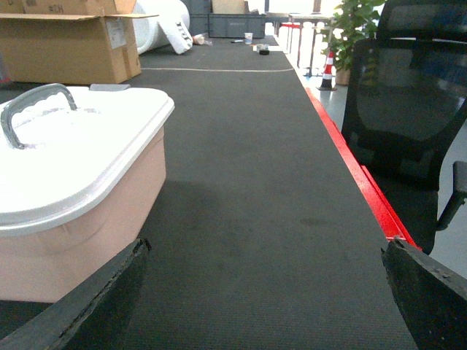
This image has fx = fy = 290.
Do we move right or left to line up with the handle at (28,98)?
left
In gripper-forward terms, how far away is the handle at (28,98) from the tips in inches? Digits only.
9.6
